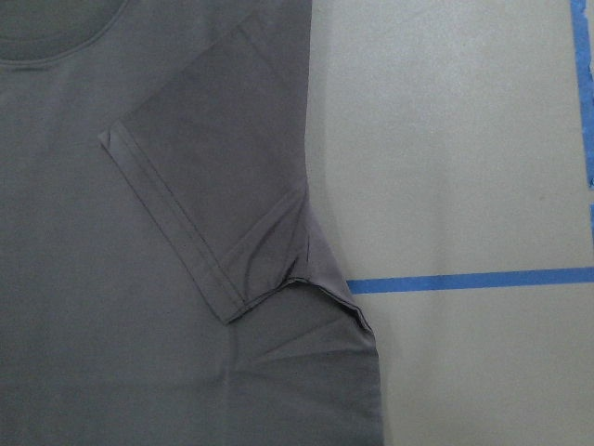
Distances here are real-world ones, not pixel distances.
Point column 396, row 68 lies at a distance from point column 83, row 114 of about 24.0 centimetres.
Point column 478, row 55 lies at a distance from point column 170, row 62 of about 22.4 centimetres.
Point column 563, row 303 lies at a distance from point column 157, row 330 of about 28.1 centimetres.
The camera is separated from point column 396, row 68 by 30.3 centimetres.
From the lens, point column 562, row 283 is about 28.1 centimetres away.
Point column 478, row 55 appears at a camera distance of 29.5 centimetres.
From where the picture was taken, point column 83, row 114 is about 33.4 centimetres away.
